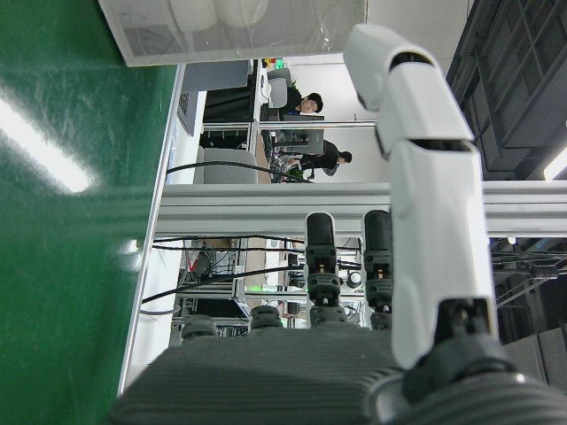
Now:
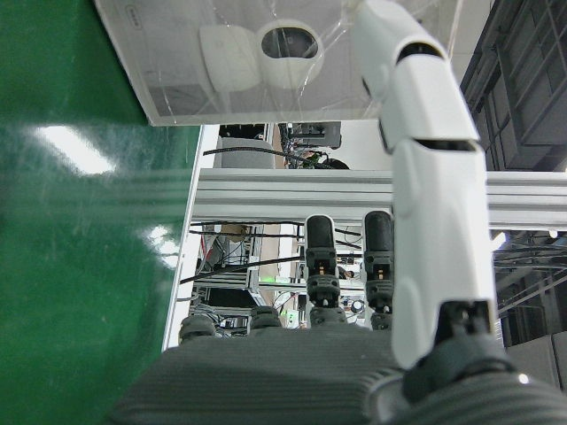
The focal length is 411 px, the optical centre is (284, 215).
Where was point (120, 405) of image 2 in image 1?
on the gripper
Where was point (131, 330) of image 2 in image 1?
[87, 353]
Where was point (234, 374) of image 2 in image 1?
on the gripper
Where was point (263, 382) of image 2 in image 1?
on the gripper
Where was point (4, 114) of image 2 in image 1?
out of view
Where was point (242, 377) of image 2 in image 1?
on the gripper
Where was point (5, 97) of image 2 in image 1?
out of view
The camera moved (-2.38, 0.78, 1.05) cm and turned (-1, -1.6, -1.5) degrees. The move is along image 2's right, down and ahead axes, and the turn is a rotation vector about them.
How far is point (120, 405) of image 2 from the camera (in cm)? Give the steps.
In image 1: it moves with the camera, so can't triangulate
Depth by eye ≈ 9.3 cm
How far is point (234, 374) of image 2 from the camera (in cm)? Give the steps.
In image 1: it moves with the camera, so can't triangulate
Depth by eye ≈ 10.2 cm
